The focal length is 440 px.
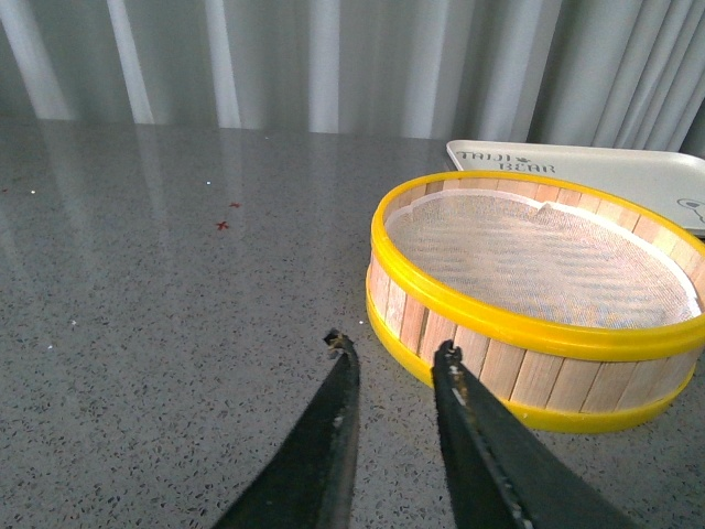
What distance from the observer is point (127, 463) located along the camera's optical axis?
0.205 m

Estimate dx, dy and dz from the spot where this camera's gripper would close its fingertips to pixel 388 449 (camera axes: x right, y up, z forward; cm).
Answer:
(0.9, -6.7, 11.5)

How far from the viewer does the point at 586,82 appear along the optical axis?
0.643 meters

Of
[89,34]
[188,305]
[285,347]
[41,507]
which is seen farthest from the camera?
[89,34]

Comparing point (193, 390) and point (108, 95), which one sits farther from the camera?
point (108, 95)

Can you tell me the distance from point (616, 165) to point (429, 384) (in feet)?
1.894

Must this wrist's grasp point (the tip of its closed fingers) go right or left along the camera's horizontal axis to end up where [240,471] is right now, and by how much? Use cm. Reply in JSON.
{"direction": "left", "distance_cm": 6.1}

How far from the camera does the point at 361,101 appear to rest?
2.278 ft

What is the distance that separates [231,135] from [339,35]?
0.724 ft

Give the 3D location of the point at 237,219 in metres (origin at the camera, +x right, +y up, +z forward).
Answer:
(-0.112, 0.050, 0.431)

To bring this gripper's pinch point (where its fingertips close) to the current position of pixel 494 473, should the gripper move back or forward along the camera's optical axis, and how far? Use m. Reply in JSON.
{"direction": "back", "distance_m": 0.035}

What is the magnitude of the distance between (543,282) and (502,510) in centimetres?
26.5

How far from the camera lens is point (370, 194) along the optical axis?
0.503 meters

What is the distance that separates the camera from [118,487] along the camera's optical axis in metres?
0.195

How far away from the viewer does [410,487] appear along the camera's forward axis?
20.0 centimetres

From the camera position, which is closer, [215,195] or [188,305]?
[188,305]

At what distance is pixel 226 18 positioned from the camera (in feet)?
1.964

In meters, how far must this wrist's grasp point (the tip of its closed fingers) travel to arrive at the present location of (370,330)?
0.194

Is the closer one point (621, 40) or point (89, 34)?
point (621, 40)

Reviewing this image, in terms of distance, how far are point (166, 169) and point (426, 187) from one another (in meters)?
0.351

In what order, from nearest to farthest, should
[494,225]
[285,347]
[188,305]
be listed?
[285,347] → [188,305] → [494,225]

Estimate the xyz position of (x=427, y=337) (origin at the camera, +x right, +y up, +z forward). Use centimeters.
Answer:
(4.2, -3.7, 24.2)

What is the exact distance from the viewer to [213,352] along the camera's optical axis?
0.271m

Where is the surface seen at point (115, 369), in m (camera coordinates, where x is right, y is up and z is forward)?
(-0.138, -0.057, 0.254)

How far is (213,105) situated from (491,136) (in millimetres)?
447

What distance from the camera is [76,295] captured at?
314 mm

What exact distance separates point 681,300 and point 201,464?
0.303 metres
